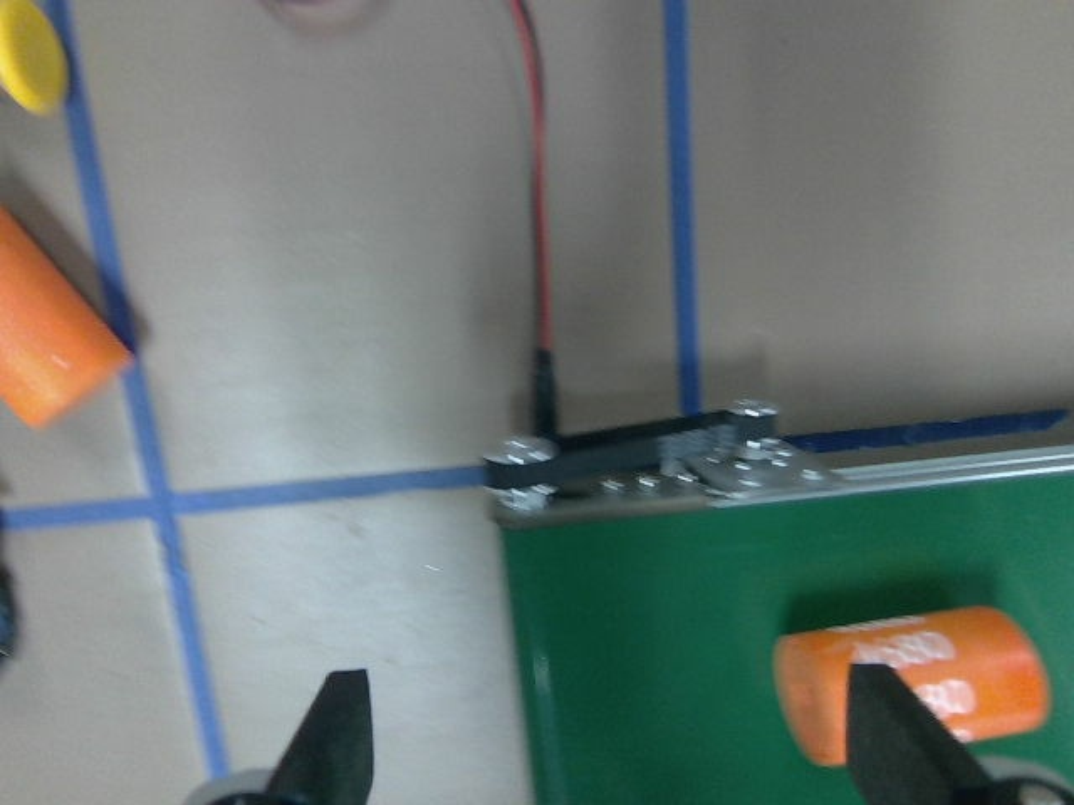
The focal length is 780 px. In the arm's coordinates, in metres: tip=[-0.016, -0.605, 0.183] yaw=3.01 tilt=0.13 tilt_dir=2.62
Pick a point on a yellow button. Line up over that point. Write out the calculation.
Yellow button: pixel (31, 51)
Going straight down, the gripper lands at: (533, 496)
Offset right in the picture ≈ -0.181 m
Offset up in the picture ≈ 0.170 m
Picture right, in the arm's axes = (cos(yaw), sin(yaw)) = (cos(3.01), sin(3.01)) = (-0.991, 0.131)
Picture up, in the arm's axes = (-sin(yaw), cos(yaw)) = (-0.131, -0.991)
Move = offset right × picture right + offset up × picture up = -0.181 × (-0.991, 0.131) + 0.170 × (-0.131, -0.991) = (0.157, -0.192) m
Target = tip + move = (-0.016, -0.605) + (0.157, -0.192) = (0.141, -0.797) m
Distance to move = √(0.157² + (-0.192)²) = 0.248 m
Lined up before the move (within 0.02 m)? 0.248 ≥ 0.02, so no
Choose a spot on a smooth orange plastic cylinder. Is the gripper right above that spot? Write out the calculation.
Smooth orange plastic cylinder: pixel (61, 353)
Going straight down, the gripper lands at: (533, 496)
Offset right in the picture ≈ -0.182 m
Offset up in the picture ≈ 0.058 m
Picture right, in the arm's axes = (cos(yaw), sin(yaw)) = (cos(3.01), sin(3.01)) = (-0.991, 0.131)
Picture up, in the arm's axes = (-sin(yaw), cos(yaw)) = (-0.131, -0.991)
Move = offset right × picture right + offset up × picture up = -0.182 × (-0.991, 0.131) + 0.058 × (-0.131, -0.991) = (0.173, -0.081) m
Target = tip + move = (-0.016, -0.605) + (0.173, -0.081) = (0.157, -0.686) m
Distance to move = √(0.173² + (-0.081)²) = 0.191 m
Lined up (within 0.02 m)? 0.191 ≥ 0.02, so no
